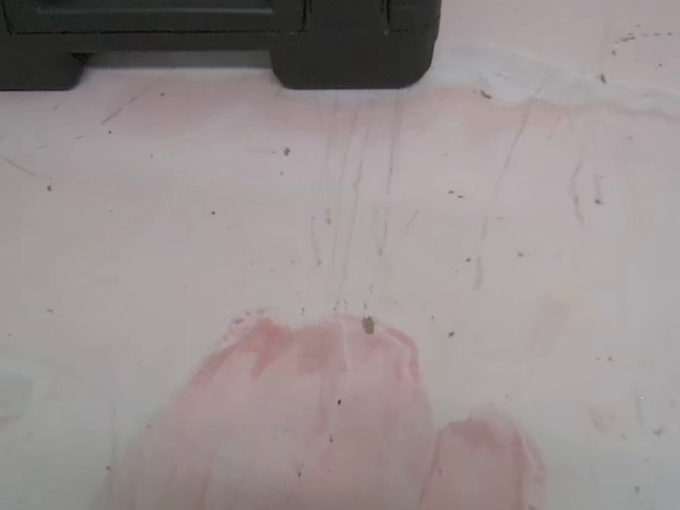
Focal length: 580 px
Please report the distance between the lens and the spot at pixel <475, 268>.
8.1 inches
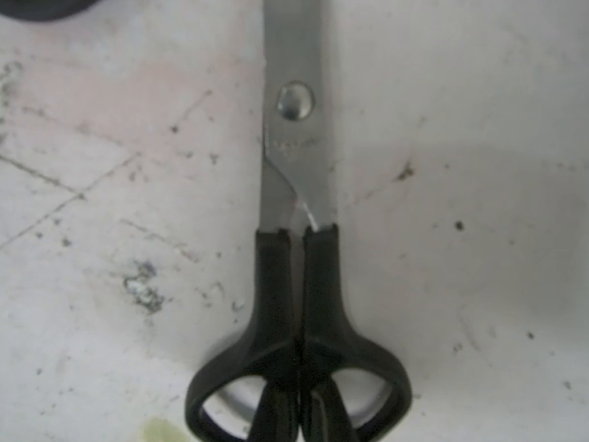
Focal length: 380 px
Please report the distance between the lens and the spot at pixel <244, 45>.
2.6 inches
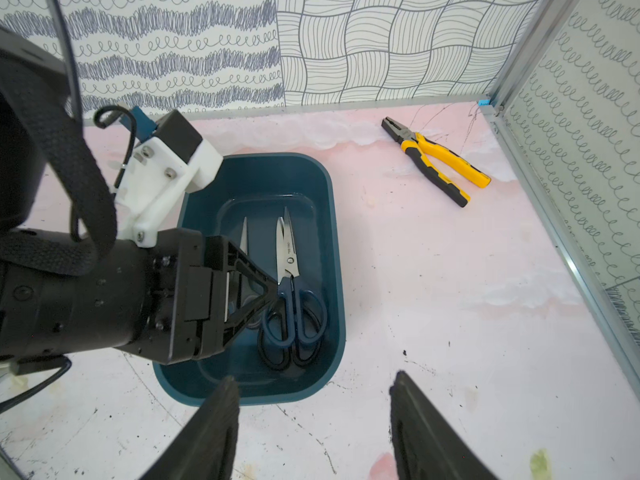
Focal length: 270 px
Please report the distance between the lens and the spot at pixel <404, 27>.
15.7 inches
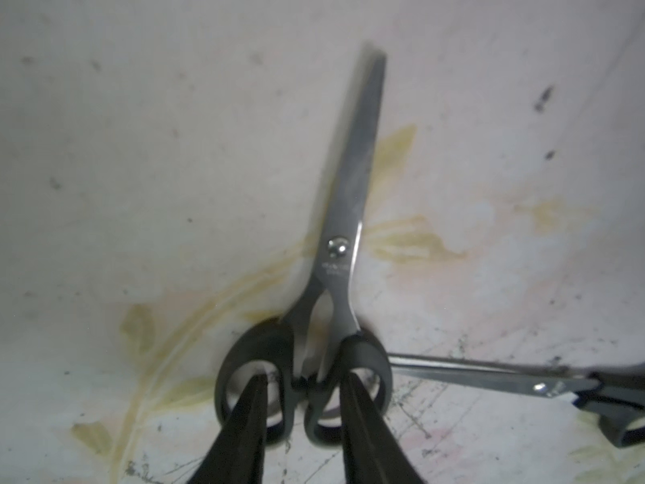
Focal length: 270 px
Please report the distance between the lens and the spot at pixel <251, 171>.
2.4 inches
